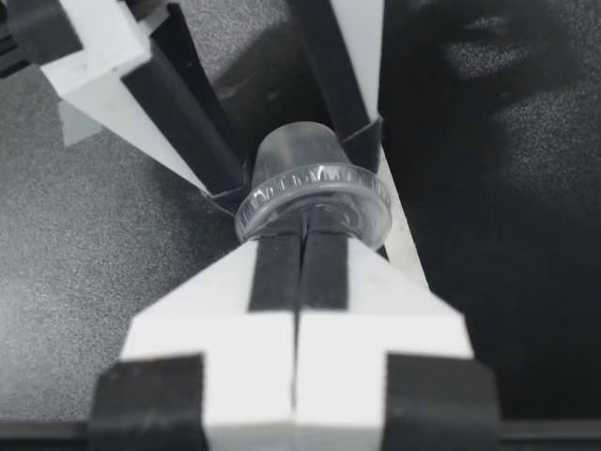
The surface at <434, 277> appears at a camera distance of 18.6 centimetres.
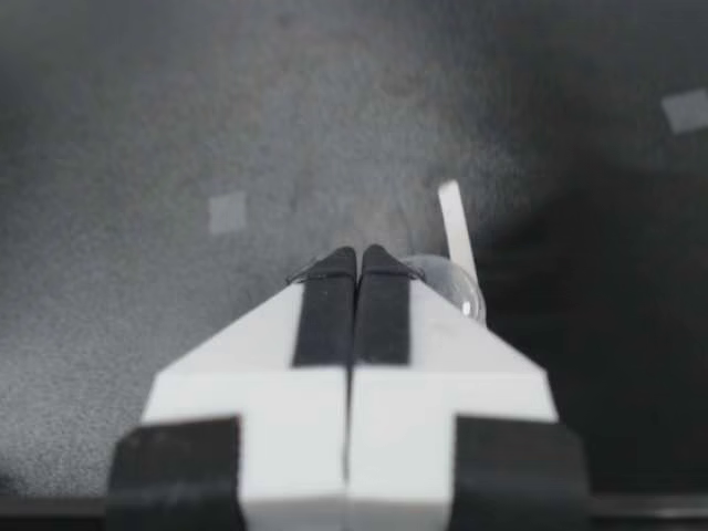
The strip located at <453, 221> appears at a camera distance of 31.7 centimetres.
